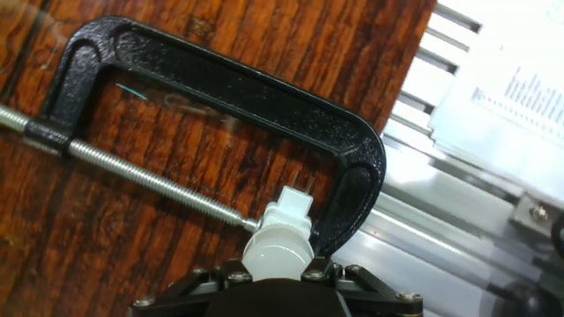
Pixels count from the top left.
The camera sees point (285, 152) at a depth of thirty-six centimetres.
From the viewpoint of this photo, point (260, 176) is thirty-six centimetres away.
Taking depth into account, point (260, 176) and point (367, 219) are ten centimetres apart.
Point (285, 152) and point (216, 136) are six centimetres apart.
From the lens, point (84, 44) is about thirty-four centimetres away.
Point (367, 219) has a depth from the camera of thirty-six centimetres.
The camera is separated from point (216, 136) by thirty-six centimetres.
